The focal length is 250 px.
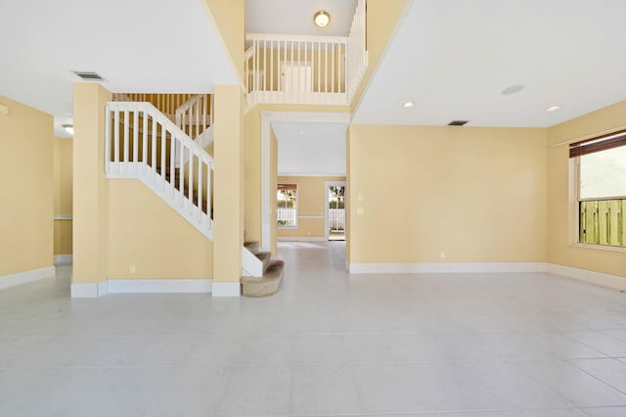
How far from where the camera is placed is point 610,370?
173 cm

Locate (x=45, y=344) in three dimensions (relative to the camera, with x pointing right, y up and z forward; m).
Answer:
(-2.15, -1.09, 2.03)

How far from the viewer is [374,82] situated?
9.73 feet

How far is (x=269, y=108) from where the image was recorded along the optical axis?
454 cm

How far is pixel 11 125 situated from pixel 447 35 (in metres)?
5.79

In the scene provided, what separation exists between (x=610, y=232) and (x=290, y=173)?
831cm

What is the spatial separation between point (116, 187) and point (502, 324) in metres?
4.71

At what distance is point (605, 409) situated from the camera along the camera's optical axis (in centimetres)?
139

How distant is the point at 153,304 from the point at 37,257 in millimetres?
2820

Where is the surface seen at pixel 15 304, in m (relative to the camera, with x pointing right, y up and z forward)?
(-3.44, -1.11, 2.92)

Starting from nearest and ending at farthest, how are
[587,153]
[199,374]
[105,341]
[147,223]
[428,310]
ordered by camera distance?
[199,374] → [105,341] → [428,310] → [147,223] → [587,153]

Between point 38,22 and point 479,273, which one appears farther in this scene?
point 479,273

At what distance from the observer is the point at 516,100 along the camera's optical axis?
3.45 metres

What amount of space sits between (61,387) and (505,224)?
592cm

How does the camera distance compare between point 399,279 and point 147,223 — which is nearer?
point 147,223

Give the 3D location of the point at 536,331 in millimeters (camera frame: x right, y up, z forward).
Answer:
(2023, -1111, 2287)

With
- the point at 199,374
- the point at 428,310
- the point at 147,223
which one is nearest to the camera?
the point at 199,374

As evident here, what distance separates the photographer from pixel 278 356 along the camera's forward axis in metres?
1.87

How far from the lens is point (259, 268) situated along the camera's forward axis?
11.2 feet

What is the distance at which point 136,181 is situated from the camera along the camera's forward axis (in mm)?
3350

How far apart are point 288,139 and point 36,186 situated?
14.1 feet

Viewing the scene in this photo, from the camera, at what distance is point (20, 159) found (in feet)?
12.6
